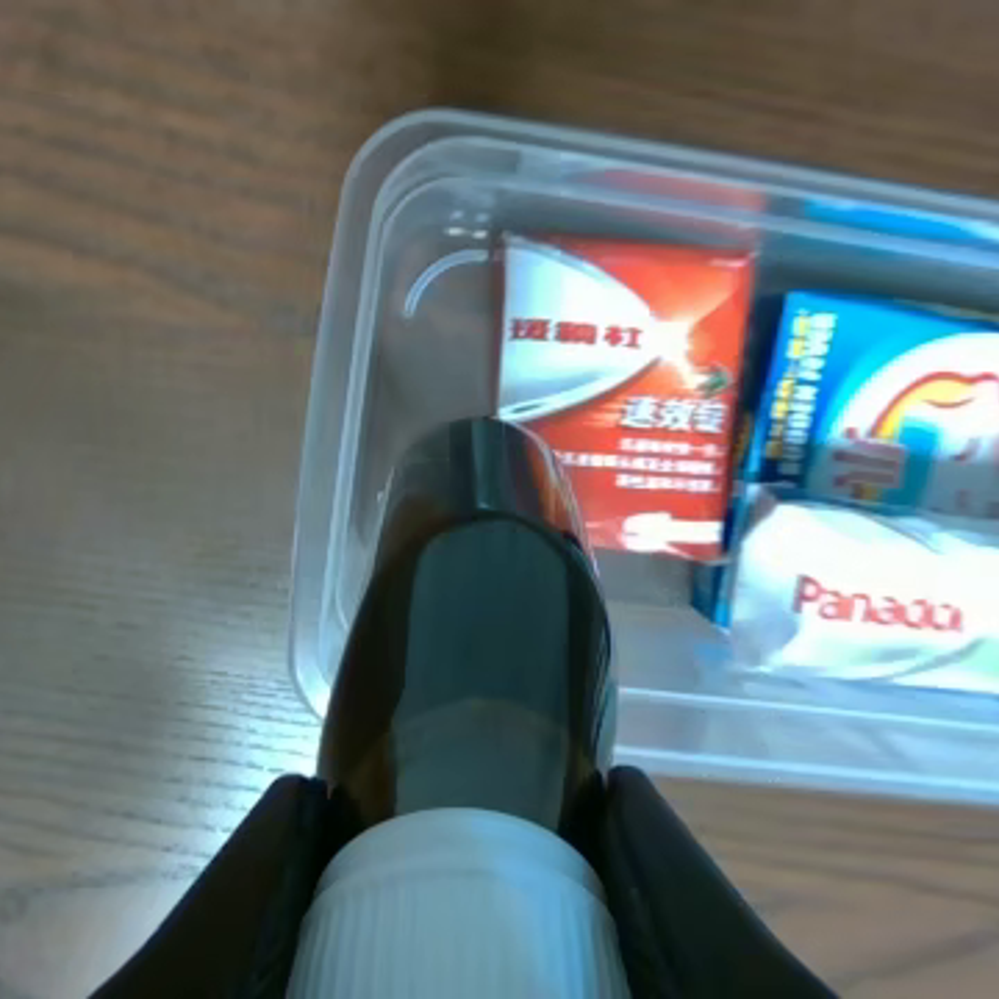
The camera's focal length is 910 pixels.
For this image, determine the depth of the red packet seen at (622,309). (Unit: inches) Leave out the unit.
9.6

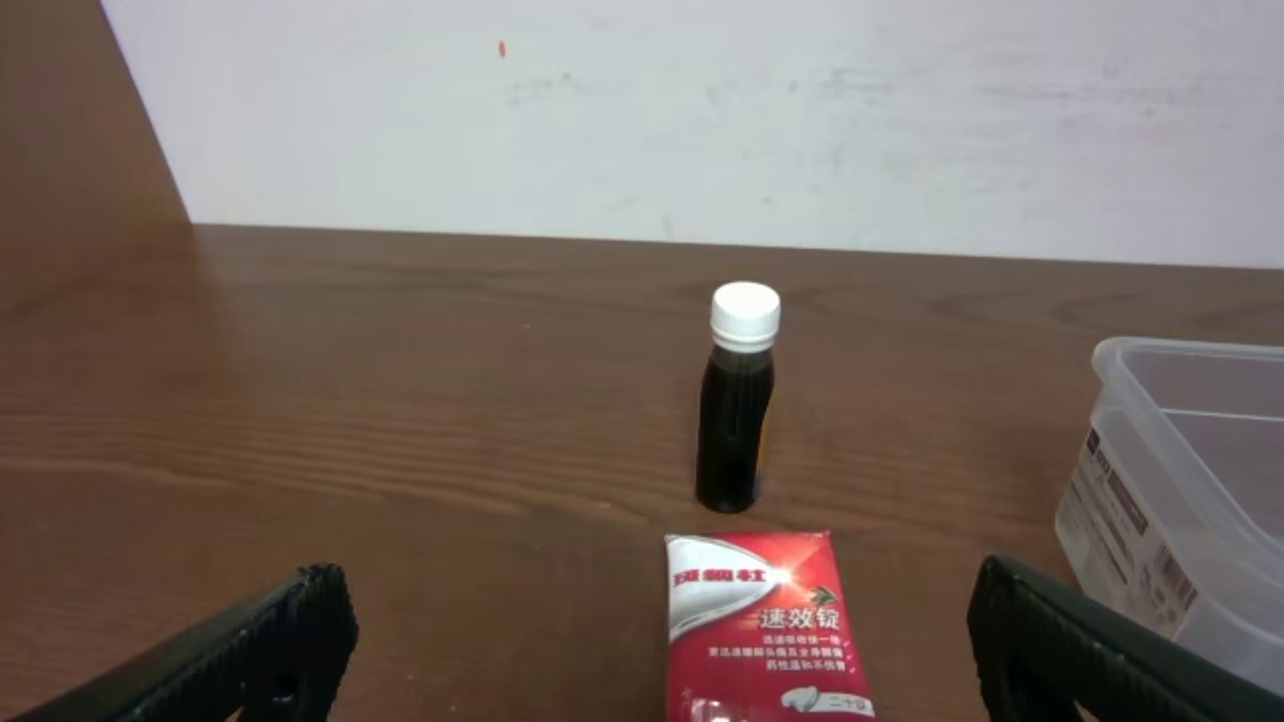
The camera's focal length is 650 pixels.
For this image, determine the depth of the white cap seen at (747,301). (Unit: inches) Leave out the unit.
11.0

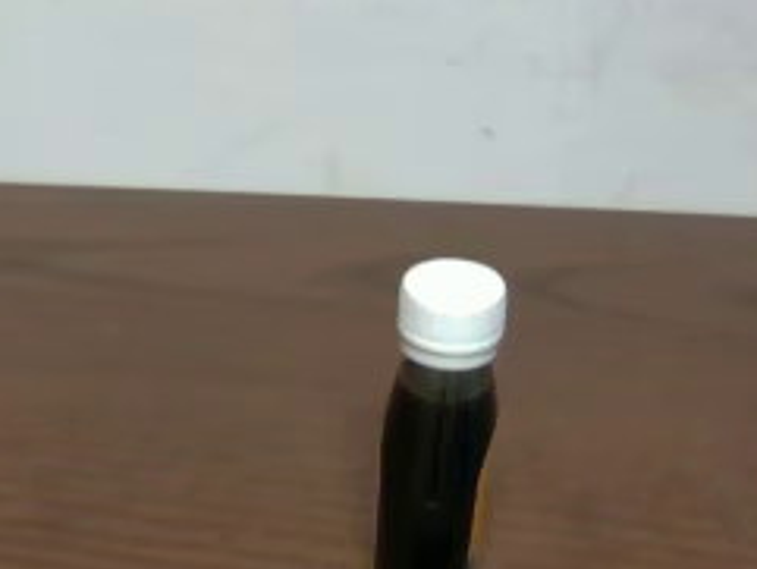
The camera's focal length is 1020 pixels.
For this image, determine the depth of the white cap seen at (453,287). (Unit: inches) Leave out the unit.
11.1

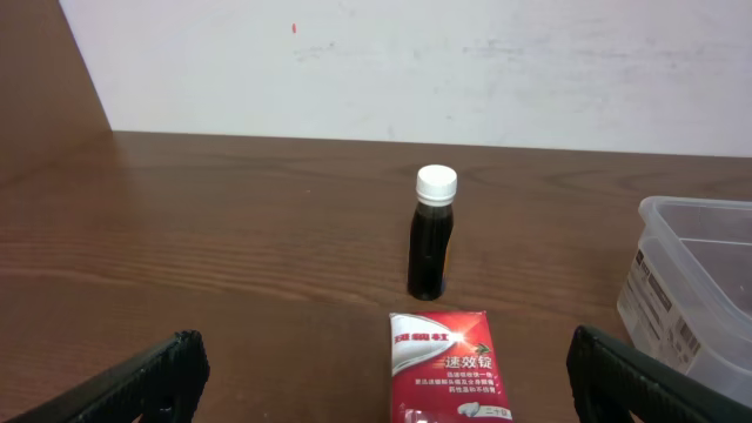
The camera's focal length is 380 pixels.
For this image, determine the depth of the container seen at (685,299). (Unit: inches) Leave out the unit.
9.0

